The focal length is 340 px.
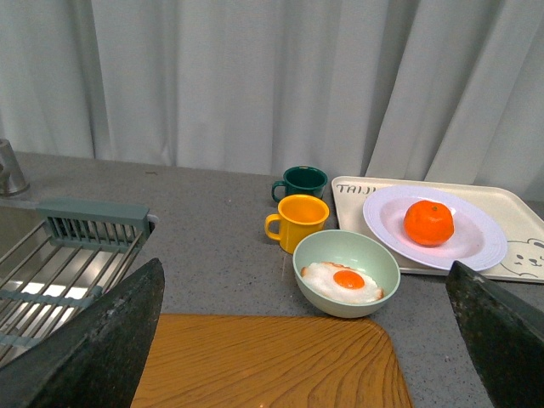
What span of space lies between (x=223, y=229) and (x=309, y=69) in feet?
1.040

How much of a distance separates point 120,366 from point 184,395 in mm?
277

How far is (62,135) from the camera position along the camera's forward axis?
701 mm

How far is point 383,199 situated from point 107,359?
608 millimetres

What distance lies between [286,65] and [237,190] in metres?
0.248

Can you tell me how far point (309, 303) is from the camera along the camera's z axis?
432 millimetres

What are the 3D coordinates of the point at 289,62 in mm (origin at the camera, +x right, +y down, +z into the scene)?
(31, -256, 592)

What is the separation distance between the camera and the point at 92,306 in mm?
76

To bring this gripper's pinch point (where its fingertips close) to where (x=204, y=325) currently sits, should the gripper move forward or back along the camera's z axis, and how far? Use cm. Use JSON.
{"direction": "forward", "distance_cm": 28.3}

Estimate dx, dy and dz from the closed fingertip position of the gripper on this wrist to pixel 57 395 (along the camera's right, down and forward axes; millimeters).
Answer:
(-47, 13, -45)

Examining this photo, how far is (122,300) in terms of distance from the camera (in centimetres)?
7.7

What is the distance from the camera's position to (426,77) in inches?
22.67

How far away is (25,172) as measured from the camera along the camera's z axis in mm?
671

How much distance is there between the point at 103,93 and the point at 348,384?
2.165 feet

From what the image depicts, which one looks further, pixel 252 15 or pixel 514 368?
pixel 252 15

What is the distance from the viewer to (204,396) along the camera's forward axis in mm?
312

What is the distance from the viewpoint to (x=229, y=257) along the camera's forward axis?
0.498 metres

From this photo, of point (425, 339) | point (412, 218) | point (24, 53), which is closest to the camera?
point (425, 339)

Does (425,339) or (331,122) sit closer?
(425,339)

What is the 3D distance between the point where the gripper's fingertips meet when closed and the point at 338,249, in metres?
0.384

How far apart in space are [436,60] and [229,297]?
50.7cm

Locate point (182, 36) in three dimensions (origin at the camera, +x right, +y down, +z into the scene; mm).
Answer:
(-152, -293, 575)

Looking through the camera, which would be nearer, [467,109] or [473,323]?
[473,323]

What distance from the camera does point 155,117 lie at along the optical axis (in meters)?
0.670

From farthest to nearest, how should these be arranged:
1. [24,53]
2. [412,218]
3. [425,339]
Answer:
[24,53] → [412,218] → [425,339]

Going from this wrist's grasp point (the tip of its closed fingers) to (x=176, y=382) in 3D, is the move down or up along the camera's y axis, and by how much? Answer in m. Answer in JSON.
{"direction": "down", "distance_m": 0.147}

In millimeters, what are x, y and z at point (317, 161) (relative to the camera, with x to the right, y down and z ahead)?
(92, -95, 686)
